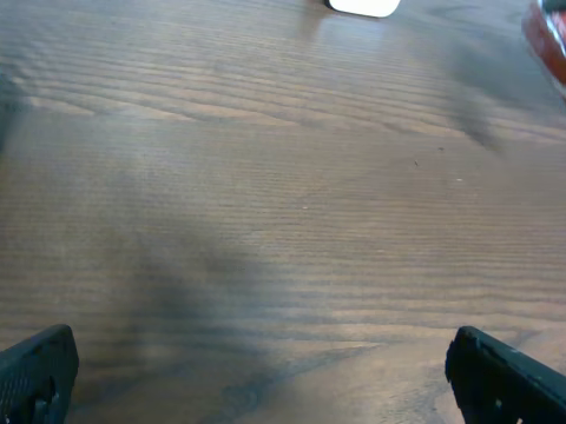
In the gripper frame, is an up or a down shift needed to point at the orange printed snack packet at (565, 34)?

Up.

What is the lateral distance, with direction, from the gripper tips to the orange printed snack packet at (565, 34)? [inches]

8.7 inches right.

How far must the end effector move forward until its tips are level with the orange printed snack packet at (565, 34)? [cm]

23.4 centimeters.

